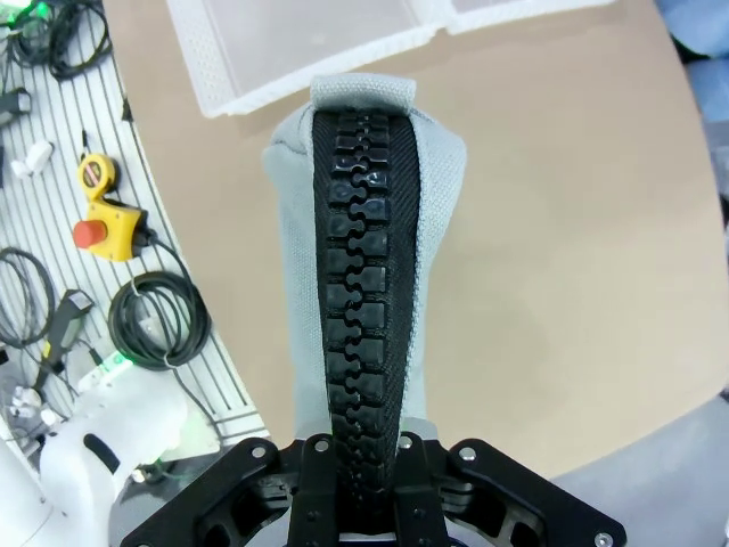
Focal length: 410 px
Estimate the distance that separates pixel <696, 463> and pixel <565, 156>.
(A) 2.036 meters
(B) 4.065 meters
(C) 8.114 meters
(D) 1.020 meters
A
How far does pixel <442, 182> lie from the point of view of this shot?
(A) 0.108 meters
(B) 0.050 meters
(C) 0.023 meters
A
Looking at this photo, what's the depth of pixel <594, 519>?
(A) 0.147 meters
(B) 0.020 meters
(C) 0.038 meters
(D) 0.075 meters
D
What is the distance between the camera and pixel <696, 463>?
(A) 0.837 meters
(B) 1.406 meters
B
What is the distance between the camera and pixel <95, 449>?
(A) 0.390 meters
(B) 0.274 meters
A
